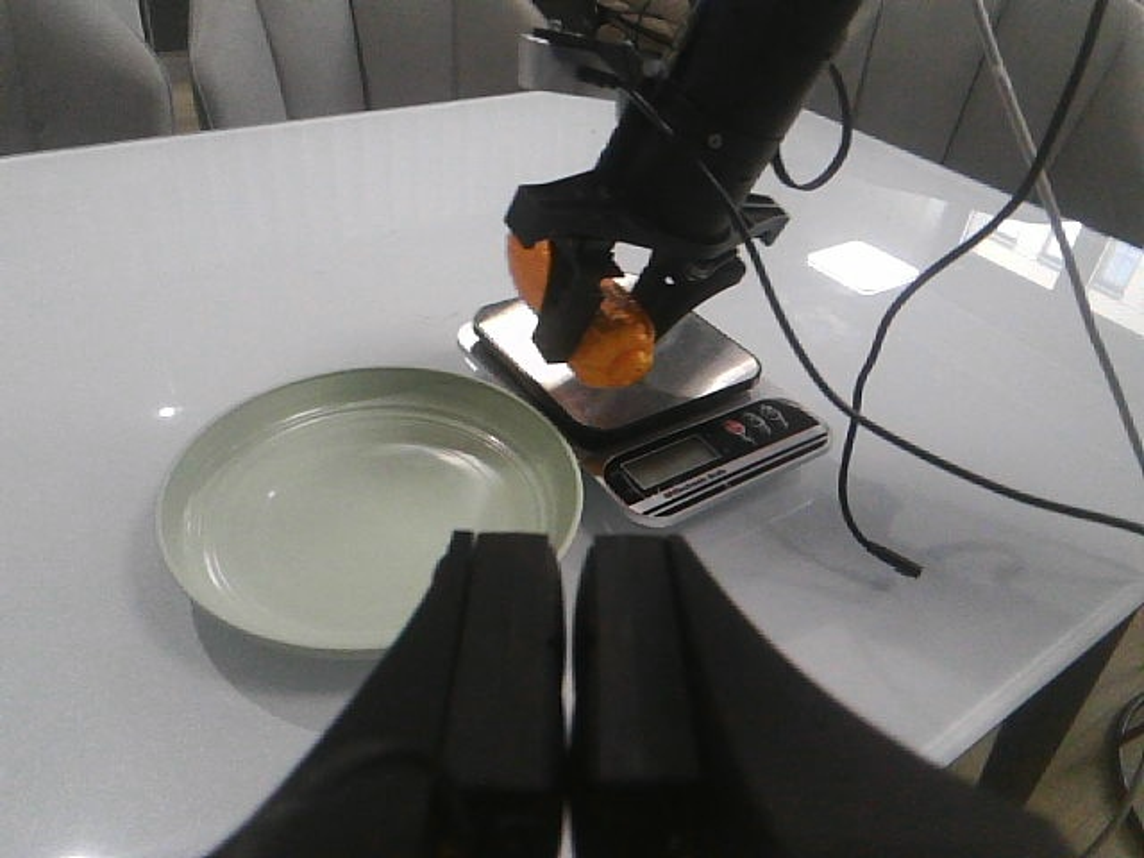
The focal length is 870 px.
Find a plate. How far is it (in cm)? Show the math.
Pixel: (311, 510)
Endpoints: (186, 593), (532, 409)
Size in the image = sqrt((532 - 186)^2 + (593 - 409)^2) = 392 px
Actual size ≈ 19.2 cm
Depth = focal length * actual size / size in the image = 870 * 19.2 / 392 = 42.6 cm
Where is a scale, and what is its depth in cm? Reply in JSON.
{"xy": [672, 442], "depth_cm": 47.6}
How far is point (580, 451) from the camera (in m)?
0.464
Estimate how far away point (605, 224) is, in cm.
37.5
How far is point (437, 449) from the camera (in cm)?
48.0
